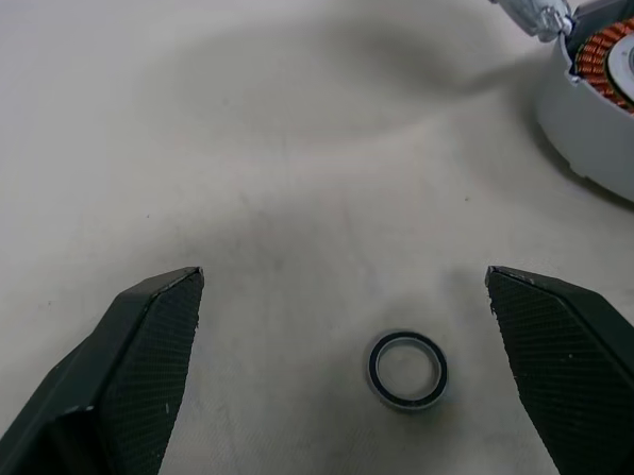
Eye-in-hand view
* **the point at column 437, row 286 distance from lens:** 4.4 inches
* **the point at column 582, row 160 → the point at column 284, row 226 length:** 3.8 inches
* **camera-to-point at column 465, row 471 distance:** 3.5 inches
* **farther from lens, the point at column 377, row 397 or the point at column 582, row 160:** the point at column 582, row 160
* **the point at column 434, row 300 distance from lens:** 4.4 inches
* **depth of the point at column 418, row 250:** 4.7 inches
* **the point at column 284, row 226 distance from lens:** 5.1 inches
